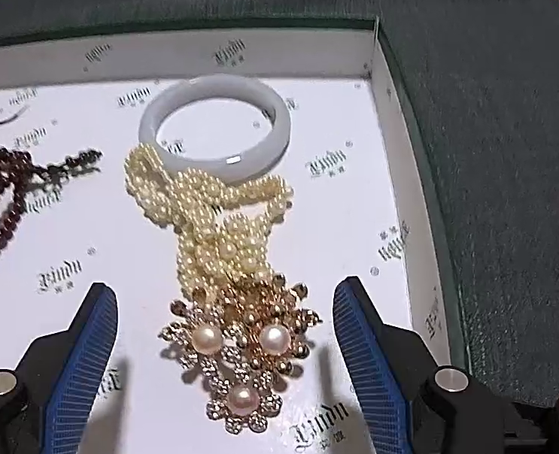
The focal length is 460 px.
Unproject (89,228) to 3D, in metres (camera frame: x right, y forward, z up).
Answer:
(-0.075, 0.173, -0.001)

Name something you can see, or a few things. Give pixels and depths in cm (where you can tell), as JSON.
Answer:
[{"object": "white bangle", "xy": [220, 128]}, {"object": "white-lined box", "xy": [401, 155], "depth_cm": 17.5}, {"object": "gold pearl brooch", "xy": [247, 350], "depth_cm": 13.1}, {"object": "pearl necklace", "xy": [220, 222]}]

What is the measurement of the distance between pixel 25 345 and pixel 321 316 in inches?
4.08

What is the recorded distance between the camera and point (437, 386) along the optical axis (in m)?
0.08

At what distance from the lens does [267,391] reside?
0.13 m

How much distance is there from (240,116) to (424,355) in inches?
6.00

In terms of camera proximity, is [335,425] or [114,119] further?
[114,119]

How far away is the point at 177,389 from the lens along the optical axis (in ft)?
0.45

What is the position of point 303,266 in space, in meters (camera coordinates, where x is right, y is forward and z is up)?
(0.009, 0.163, -0.014)

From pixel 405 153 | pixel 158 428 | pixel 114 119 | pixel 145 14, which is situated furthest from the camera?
pixel 145 14

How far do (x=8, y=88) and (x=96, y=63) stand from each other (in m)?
0.06

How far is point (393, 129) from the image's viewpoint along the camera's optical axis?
0.615 ft

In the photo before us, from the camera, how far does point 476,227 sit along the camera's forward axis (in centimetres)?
17.9

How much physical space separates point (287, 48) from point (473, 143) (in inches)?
4.10

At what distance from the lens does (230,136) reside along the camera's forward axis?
20.3cm

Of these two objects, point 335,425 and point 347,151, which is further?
point 347,151

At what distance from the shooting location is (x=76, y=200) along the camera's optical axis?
0.18 metres

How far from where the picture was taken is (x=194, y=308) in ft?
0.49
